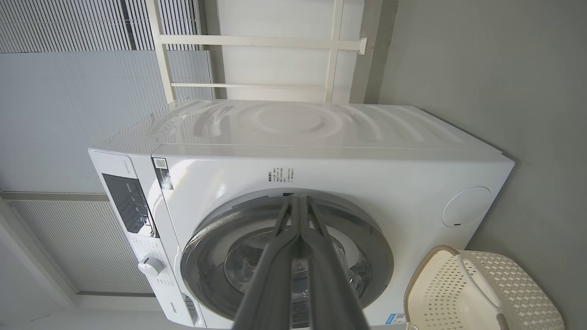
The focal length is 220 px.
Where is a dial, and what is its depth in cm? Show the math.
Location: (151, 265)
Opposite edges: (142, 258), (158, 274)
Size in the image = √((158 − 142)² + (274 − 258)²) = 23 px
True size ≈ 5.0 cm
Depth = focal length × true size ÷ size in the image = 220 × 5.0 ÷ 23 = 47.8 cm
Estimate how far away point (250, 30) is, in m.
0.94
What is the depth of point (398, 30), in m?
0.79
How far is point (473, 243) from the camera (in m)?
0.48
